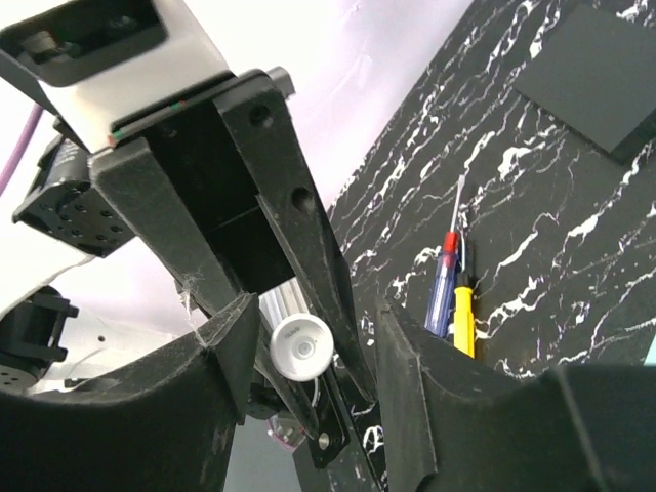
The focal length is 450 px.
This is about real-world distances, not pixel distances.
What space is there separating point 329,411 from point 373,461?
0.326 ft

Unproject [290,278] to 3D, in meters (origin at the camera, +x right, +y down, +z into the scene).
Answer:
(-0.019, 0.017, 0.228)

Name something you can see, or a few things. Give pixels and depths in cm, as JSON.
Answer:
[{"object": "white cap", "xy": [299, 346], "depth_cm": 13.7}]

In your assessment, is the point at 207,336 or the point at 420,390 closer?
the point at 420,390

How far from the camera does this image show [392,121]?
702 mm

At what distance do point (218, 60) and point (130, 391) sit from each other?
0.128 metres

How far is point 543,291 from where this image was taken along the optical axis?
40.8 cm

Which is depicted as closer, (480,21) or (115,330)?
(115,330)

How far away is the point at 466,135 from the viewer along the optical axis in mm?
558

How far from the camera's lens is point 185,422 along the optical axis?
0.235 feet

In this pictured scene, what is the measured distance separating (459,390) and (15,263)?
0.331 m

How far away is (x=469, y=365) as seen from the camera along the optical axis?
8.3cm

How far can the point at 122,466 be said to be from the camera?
0.183 feet

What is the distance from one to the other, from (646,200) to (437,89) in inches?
13.66

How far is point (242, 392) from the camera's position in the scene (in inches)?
4.46

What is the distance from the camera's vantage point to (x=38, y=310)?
426mm

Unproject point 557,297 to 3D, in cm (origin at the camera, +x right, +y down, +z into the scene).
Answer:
(20.8, 4.7, 39.7)

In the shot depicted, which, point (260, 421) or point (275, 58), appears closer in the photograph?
point (275, 58)
